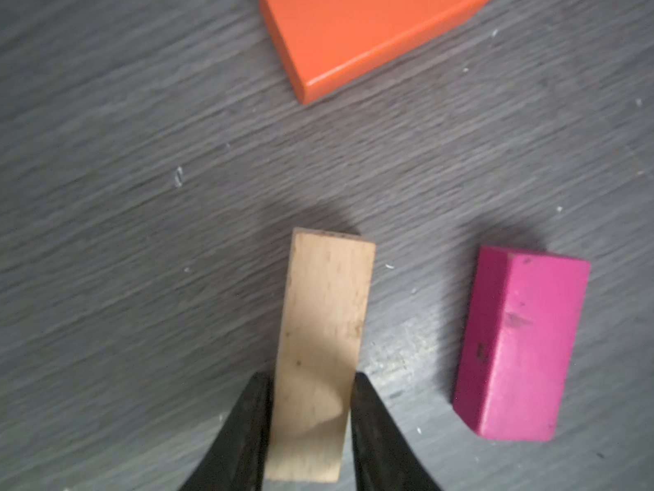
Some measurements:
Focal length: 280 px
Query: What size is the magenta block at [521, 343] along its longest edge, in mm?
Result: 60 mm
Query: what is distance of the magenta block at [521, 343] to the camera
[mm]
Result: 87 mm
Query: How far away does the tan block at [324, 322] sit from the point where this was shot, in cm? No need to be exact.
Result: 8 cm
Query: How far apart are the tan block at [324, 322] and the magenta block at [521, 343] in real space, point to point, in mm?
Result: 64 mm
